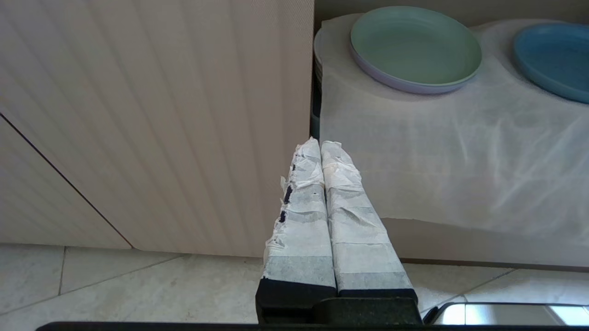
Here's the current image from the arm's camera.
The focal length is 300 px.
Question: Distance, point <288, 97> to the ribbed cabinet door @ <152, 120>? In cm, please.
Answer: I'd say 18 centimetres.

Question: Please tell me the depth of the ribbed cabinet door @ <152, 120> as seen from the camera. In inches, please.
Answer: Roughly 14 inches.

